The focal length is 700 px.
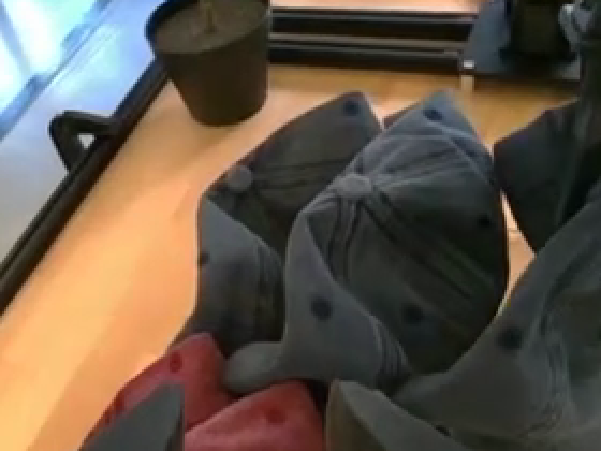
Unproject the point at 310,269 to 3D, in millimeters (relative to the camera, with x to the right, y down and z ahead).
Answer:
(3, 20, 314)

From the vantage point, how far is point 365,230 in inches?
13.47

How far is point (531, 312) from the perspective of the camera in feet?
0.959

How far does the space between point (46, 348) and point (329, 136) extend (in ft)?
0.982

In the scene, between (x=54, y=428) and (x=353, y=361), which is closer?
(x=353, y=361)

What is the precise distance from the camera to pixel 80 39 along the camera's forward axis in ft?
8.659

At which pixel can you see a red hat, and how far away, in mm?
[230, 449], 270 mm

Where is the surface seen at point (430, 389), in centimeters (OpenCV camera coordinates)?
(5.6, 7.3, 31.4)

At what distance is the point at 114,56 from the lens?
252.7 centimetres

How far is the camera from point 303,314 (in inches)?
11.93

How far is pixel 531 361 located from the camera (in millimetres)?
296

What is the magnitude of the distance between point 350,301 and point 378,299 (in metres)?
0.028

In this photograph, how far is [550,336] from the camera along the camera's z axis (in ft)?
0.988

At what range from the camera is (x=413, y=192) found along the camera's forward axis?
13.90 inches

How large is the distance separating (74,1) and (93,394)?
2.707 m

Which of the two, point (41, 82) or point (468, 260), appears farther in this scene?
point (41, 82)

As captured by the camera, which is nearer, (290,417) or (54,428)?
(290,417)

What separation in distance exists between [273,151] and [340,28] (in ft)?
1.342
